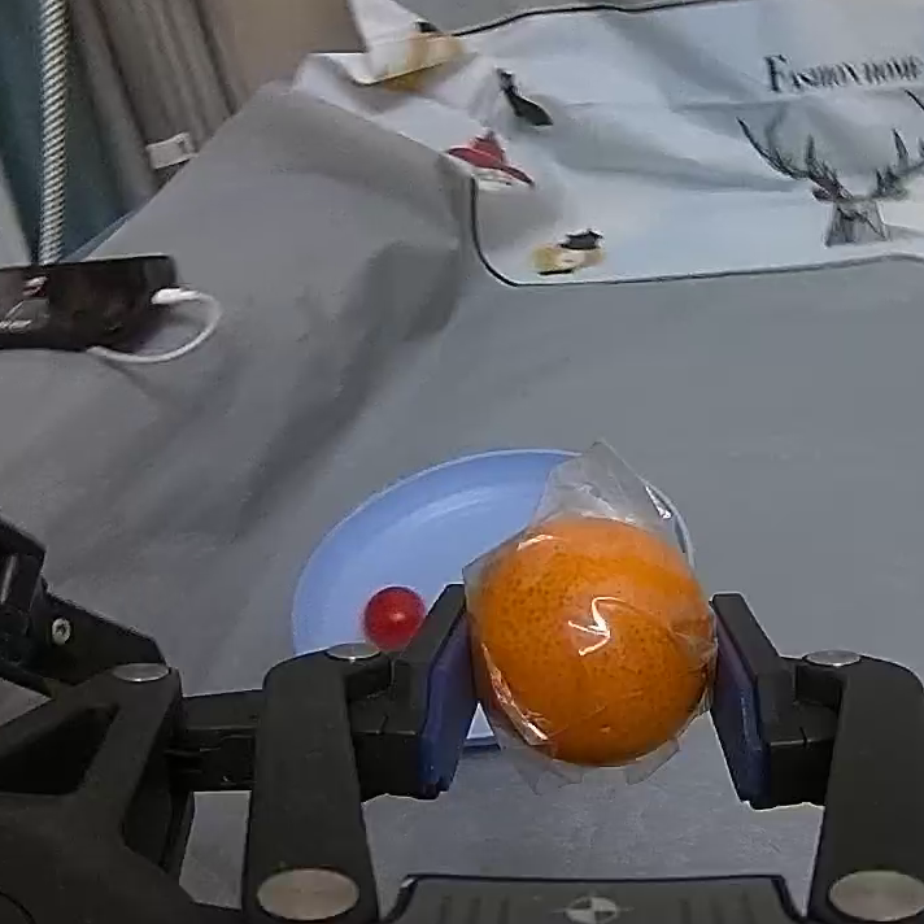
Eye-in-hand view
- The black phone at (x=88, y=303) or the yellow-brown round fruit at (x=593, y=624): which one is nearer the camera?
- the yellow-brown round fruit
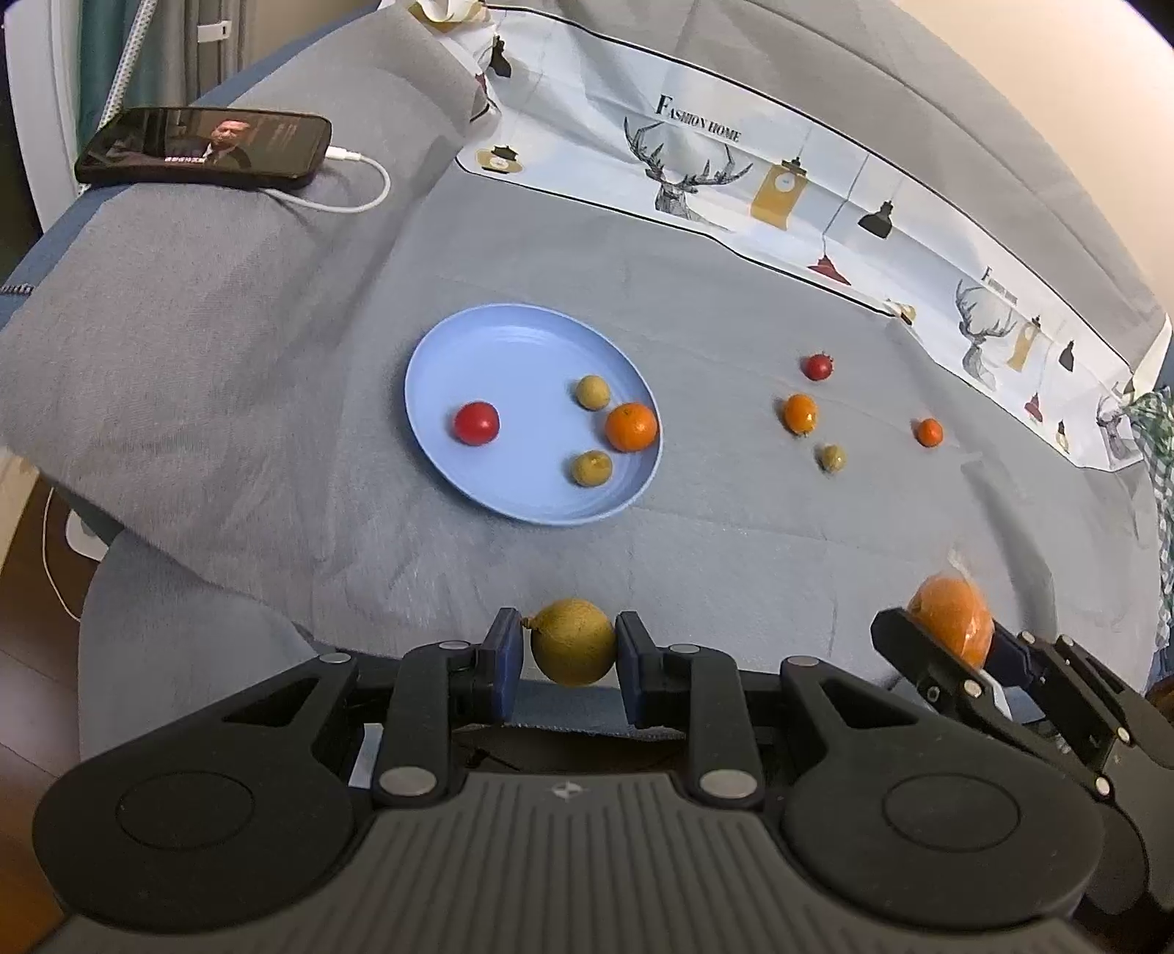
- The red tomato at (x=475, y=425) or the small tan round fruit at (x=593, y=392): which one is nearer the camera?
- the red tomato
